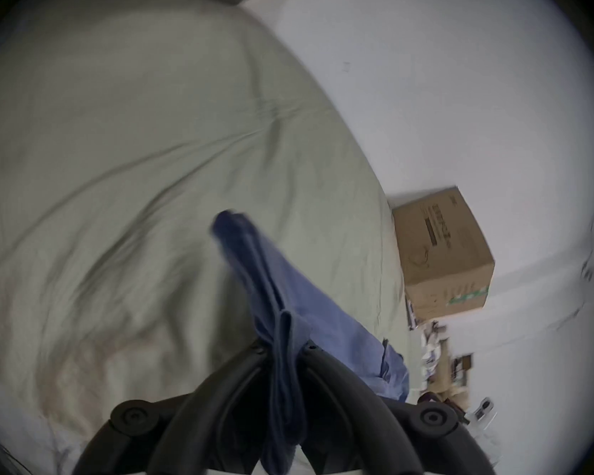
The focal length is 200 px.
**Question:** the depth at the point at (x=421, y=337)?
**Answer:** 74.6 centimetres.

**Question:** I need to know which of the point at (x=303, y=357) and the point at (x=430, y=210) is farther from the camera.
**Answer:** The point at (x=430, y=210).

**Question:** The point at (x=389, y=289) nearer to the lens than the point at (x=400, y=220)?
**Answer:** Yes.

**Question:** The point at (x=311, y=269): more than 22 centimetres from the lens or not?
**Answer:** Yes.

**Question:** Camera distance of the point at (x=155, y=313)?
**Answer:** 11.0 centimetres.

